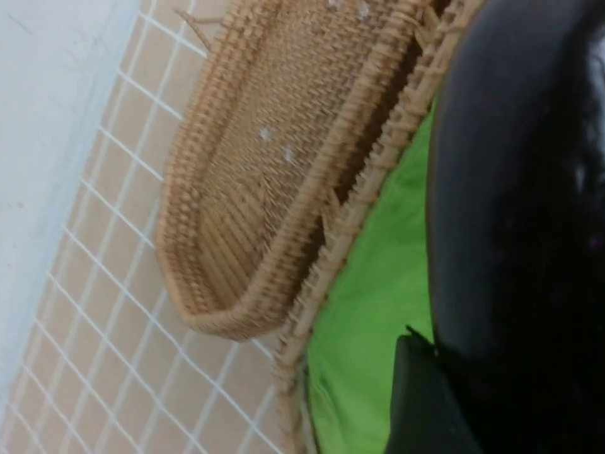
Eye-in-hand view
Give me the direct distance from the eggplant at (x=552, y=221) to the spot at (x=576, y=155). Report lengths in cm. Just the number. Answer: 1.0
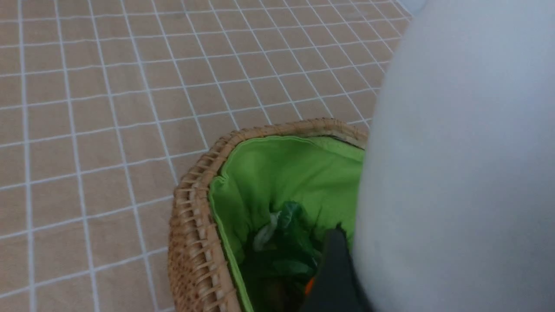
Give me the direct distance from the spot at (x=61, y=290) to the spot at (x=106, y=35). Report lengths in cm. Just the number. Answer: 35.4
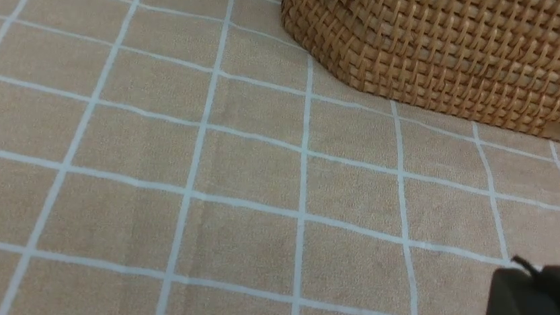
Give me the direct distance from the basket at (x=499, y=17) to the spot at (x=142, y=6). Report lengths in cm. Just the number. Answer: 19.6
